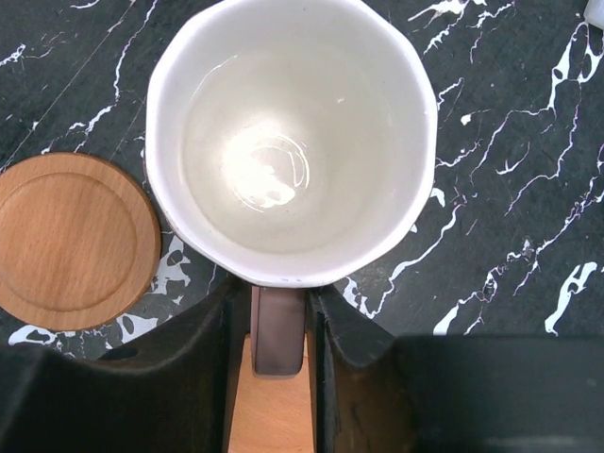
(1) Tell me how wide the orange coaster near (65, 233) is.
Solution: 8.9 cm
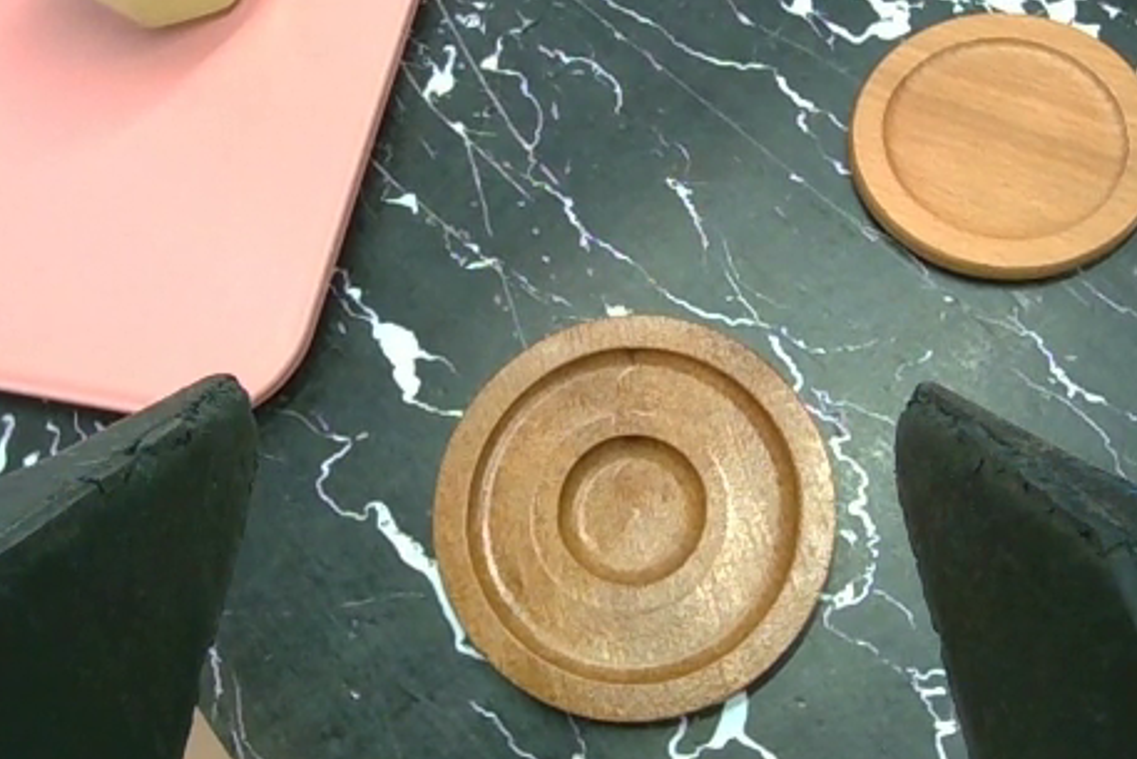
(2) Tell me how wide the ringed brown coaster near (635, 513) is.
Solution: 10.7 cm
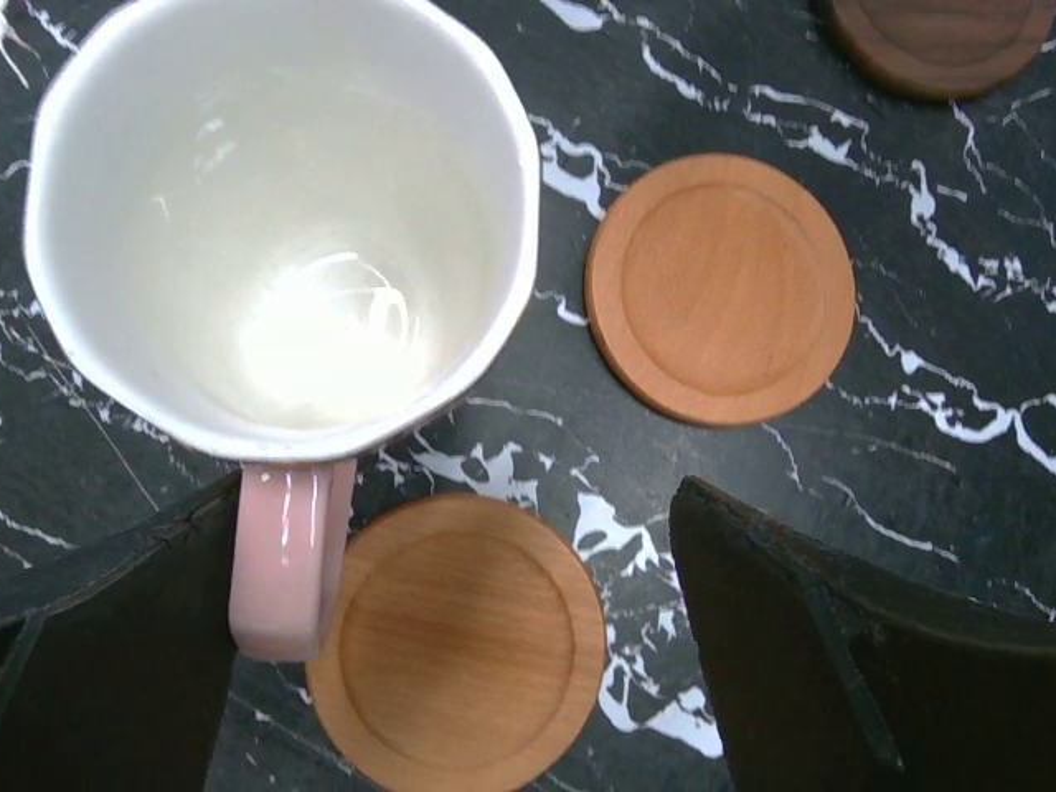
(3) Tell me how wide the orange-brown coaster near (720, 276) is.
Solution: 9.0 cm
